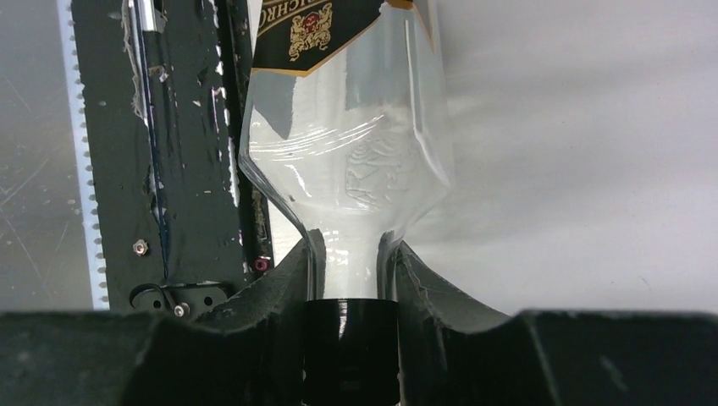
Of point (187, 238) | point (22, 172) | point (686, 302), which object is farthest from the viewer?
point (22, 172)

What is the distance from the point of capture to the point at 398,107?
0.117m

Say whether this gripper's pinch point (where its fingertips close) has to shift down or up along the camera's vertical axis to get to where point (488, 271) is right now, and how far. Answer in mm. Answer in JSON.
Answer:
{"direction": "down", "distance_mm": 24}

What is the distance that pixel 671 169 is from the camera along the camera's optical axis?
20.2 cm

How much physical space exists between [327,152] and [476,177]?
135mm

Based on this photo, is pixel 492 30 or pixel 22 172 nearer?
pixel 492 30

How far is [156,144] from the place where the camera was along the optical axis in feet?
0.852

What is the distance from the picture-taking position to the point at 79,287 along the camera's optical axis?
275 mm

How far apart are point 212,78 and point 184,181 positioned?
75mm

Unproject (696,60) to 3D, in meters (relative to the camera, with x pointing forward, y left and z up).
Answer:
(0.199, -0.185, 0.079)

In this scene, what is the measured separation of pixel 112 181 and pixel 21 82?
0.364 ft

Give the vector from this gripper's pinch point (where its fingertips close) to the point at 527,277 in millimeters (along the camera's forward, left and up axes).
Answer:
(68, -104, -27)

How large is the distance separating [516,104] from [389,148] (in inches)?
5.42

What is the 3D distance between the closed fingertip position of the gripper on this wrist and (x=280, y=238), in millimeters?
109

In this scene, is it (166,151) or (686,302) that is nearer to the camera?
(686,302)

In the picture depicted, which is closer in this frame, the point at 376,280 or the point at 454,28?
the point at 376,280

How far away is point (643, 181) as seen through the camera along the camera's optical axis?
205mm

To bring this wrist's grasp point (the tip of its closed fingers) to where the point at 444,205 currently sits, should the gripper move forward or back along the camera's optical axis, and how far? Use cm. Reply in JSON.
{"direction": "forward", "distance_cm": 7.7}

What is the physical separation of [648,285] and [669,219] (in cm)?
3.9

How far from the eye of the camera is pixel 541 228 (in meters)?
0.216

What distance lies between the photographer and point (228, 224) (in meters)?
0.252

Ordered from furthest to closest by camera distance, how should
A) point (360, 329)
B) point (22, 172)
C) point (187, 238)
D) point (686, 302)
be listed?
point (22, 172), point (187, 238), point (686, 302), point (360, 329)

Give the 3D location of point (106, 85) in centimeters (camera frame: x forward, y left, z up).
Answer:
(26.4, 18.3, 8.7)

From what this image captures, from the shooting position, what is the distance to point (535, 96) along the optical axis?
21.5 centimetres

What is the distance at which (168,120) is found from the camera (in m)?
0.258

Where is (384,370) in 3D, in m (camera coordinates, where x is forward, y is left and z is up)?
(0.105, -0.008, -0.048)

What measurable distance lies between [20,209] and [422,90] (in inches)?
12.95
